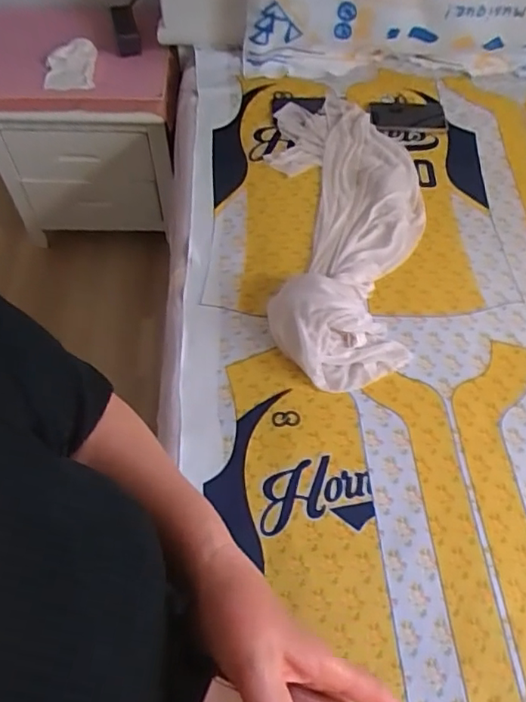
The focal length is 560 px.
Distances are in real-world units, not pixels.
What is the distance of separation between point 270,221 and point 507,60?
28.01 inches

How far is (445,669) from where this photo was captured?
695 mm

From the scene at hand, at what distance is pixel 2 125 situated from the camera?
139.0cm

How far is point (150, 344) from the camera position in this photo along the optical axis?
160.7cm

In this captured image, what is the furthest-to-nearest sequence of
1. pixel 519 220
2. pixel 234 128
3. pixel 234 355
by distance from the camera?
pixel 234 128 → pixel 519 220 → pixel 234 355

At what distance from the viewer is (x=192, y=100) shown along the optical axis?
4.108ft

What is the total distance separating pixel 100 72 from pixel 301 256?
848 mm

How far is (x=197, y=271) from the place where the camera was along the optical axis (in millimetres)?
1017

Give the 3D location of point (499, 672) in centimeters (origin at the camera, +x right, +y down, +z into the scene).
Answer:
(29.4, 39.9, 69.2)

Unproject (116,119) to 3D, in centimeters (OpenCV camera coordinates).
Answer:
(-35.2, -55.4, 133.5)

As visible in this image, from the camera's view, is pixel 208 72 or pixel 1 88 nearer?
pixel 208 72

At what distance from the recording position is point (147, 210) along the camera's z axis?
1577mm

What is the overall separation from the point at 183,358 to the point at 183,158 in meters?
0.54

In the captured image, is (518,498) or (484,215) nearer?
(518,498)

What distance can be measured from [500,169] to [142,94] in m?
0.87

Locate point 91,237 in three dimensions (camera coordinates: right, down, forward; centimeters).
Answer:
(-52.0, -34.5, 169.1)

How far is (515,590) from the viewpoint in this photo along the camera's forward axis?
0.74m

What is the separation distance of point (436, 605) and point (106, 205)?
132.0 cm

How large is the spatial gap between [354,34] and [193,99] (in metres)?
0.38

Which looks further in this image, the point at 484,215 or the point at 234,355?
the point at 484,215

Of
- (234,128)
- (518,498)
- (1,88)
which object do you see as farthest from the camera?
(1,88)

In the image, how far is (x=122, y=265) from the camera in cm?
176.2

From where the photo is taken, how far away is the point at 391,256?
3.304 ft
